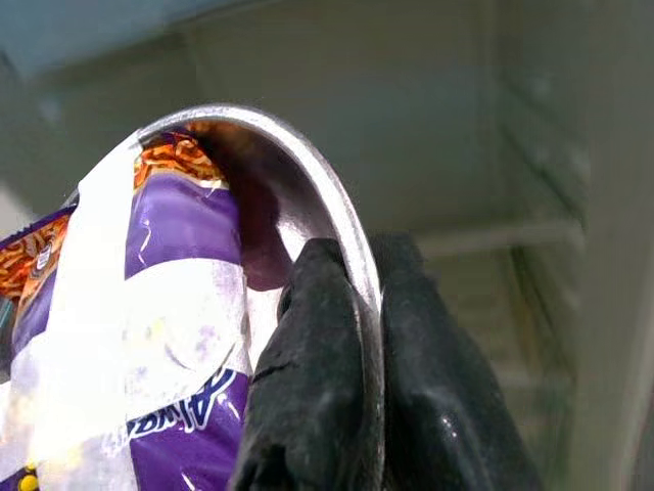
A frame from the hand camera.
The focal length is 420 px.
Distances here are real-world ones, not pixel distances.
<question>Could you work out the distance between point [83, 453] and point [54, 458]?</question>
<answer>0.8 cm</answer>
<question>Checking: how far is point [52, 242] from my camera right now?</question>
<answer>13.8 cm</answer>
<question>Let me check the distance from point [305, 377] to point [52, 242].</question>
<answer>12.2 cm</answer>
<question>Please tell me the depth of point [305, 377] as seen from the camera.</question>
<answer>5.7 cm</answer>
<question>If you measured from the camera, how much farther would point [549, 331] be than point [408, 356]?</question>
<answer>34.2 cm</answer>
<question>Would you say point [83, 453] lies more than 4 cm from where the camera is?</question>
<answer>yes</answer>
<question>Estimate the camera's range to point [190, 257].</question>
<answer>10.8 cm</answer>
